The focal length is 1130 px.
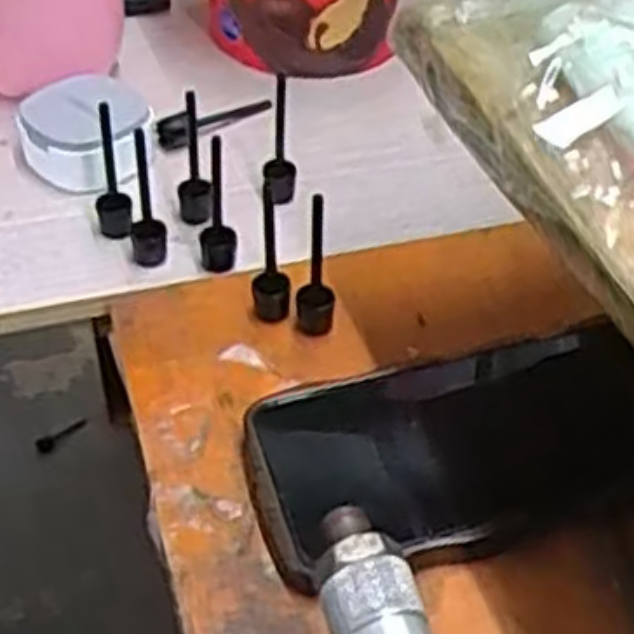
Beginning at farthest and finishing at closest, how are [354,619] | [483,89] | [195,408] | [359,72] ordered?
[359,72] > [195,408] > [483,89] > [354,619]

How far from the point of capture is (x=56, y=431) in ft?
4.402

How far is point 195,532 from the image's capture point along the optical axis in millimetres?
380

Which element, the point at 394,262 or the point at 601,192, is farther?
the point at 394,262

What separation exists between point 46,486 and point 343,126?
2.735 feet

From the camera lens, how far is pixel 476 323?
438mm

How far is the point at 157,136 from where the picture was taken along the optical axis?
543 mm

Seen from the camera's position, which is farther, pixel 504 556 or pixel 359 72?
pixel 359 72

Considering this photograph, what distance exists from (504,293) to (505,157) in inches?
5.33

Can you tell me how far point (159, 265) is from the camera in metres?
0.474

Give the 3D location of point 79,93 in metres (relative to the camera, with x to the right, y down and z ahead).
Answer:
(-0.107, -0.102, 0.516)

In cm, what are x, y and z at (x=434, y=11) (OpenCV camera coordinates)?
(3.9, -10.1, 36.4)

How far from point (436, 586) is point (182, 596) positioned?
8.0 centimetres

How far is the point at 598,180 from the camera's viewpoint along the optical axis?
0.298 meters

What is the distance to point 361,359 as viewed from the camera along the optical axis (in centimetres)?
42.6

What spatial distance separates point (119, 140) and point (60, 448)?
2.828 ft

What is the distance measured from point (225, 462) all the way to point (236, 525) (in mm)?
25

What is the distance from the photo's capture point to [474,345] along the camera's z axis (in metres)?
0.431

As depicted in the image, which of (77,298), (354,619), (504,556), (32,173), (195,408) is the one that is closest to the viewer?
(354,619)

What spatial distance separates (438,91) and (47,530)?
96.8 centimetres

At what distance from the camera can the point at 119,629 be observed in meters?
1.117

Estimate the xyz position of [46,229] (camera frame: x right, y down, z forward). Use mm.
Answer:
(-115, -38, 493)

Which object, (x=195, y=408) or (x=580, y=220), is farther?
(x=195, y=408)
